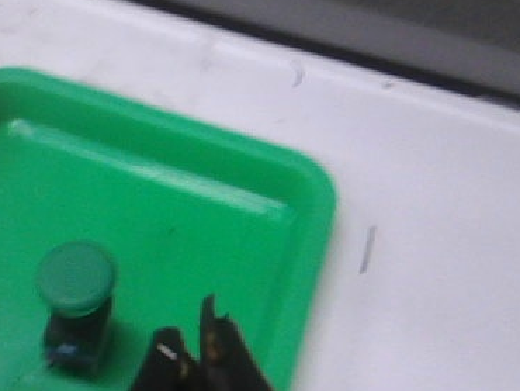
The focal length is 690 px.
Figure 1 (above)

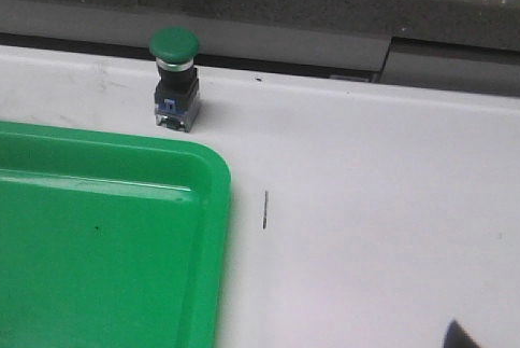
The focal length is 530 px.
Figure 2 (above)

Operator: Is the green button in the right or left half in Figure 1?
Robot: left
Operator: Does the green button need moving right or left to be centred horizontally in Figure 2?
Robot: right
